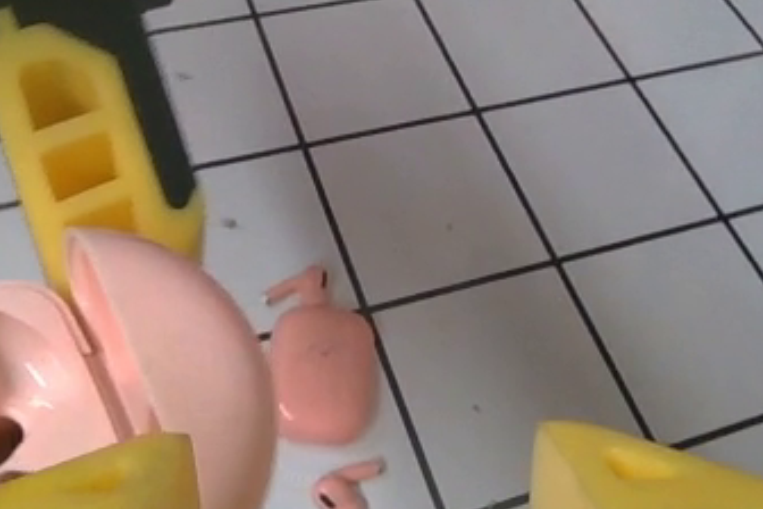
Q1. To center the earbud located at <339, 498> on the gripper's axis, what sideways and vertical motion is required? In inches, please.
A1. left: 0.2 and down: 8.5

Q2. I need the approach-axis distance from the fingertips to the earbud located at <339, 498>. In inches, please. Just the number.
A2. 7.5

